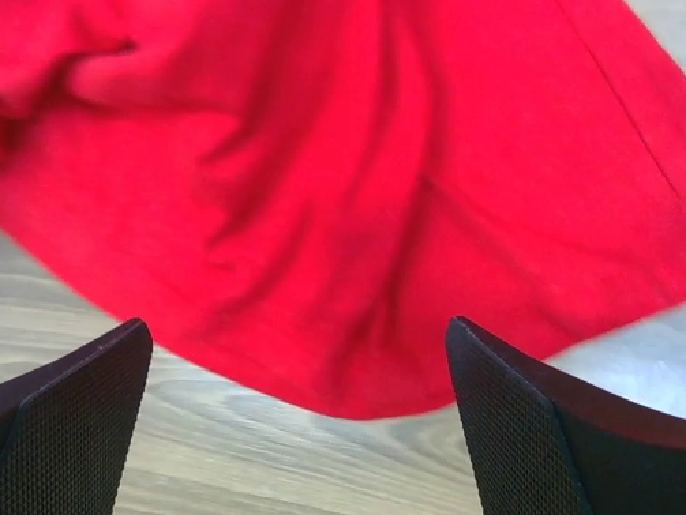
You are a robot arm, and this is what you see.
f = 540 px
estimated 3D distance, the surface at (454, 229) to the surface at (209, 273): 11.4 cm.
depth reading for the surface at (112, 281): 26.5 cm.
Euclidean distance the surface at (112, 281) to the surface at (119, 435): 15.7 cm.
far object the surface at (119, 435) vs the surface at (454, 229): The surface at (454, 229).
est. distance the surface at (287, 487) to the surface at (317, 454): 2.4 cm.
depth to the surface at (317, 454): 24.4 cm.
